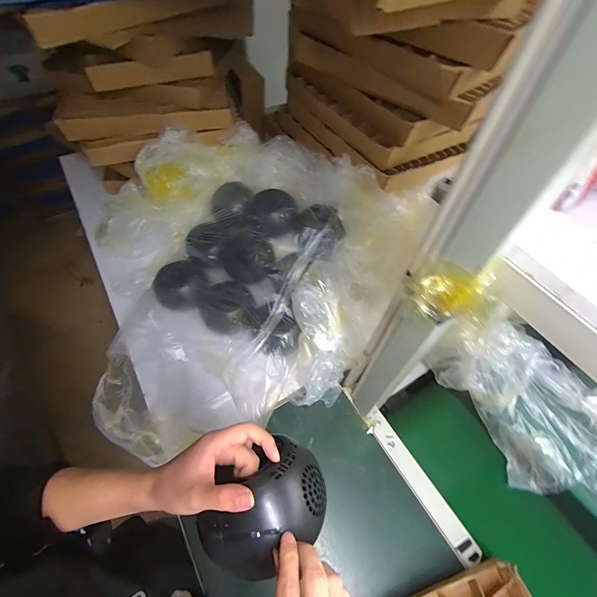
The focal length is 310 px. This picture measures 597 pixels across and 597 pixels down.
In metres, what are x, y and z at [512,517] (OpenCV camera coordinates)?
(0.434, 0.443, 0.635)

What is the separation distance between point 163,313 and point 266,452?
1.748ft

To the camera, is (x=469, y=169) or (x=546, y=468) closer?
(x=469, y=169)

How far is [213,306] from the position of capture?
0.717m

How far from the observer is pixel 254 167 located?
2.965 feet

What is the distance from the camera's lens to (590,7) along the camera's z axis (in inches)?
6.30

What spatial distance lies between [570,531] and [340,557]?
44.5cm

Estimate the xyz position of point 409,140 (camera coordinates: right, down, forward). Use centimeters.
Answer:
(24.2, -34.6, 68.6)

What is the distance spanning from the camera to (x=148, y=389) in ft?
2.307

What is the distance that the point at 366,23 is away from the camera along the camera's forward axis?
0.458 metres

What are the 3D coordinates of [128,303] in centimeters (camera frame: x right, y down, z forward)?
(-44.6, 1.3, 82.2)

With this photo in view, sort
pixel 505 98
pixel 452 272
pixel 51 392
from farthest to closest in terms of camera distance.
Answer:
pixel 51 392 > pixel 452 272 > pixel 505 98

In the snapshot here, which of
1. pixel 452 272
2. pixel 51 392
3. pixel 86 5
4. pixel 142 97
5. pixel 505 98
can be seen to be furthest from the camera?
pixel 51 392

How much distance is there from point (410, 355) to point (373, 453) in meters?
0.322

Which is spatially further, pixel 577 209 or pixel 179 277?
pixel 179 277

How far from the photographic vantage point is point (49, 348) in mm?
1757

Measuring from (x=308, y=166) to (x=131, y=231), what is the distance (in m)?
0.538

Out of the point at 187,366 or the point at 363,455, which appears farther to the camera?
the point at 187,366

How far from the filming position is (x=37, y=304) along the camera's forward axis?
5.799ft

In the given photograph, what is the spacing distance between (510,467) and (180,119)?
1183 mm

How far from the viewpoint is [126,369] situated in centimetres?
71.8

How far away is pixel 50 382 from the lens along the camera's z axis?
172.9cm

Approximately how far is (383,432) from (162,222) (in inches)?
31.28
